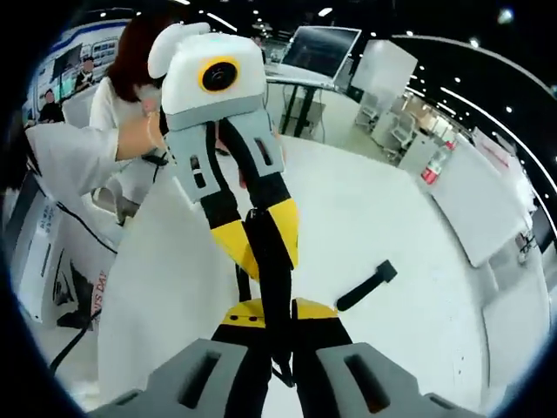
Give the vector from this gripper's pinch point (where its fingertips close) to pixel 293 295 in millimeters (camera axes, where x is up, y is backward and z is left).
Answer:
(-49, -78, 4)

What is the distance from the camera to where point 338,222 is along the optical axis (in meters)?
0.315

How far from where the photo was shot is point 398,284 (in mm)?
252

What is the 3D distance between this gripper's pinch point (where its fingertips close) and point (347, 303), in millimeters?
124

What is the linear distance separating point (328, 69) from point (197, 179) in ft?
1.921

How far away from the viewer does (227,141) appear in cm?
13.7

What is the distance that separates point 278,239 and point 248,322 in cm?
5.8

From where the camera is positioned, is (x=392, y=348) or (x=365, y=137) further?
(x=365, y=137)

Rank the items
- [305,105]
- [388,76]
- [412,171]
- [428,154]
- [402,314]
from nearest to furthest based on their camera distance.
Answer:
1. [402,314]
2. [305,105]
3. [428,154]
4. [412,171]
5. [388,76]

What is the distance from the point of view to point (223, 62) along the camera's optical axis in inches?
3.04

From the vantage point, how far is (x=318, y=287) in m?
0.222

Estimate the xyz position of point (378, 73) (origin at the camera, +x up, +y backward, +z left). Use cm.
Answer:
(306.7, -293.3, -204.3)

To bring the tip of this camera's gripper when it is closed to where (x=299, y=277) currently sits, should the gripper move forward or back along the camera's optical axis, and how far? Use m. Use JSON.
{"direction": "forward", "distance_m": 0.098}

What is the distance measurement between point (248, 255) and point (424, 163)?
292.8 cm

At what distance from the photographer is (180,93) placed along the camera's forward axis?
8.3cm

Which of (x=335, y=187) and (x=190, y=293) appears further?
(x=335, y=187)

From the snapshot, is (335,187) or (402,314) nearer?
(402,314)

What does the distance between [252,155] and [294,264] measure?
0.268 ft

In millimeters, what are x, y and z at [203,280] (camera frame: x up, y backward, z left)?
(-84, -188, 99)

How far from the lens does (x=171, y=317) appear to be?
14.5 cm

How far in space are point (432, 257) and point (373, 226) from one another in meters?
0.188

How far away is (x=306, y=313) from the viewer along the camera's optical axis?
0.085m

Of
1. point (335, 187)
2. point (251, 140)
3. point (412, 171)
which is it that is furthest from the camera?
point (412, 171)

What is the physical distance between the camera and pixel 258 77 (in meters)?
0.100

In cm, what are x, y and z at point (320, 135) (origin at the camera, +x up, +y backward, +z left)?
(77.4, -179.6, -34.6)

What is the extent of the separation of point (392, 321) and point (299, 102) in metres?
1.655

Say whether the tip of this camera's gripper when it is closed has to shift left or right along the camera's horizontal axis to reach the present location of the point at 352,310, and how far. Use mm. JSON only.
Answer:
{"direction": "right", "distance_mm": 75}
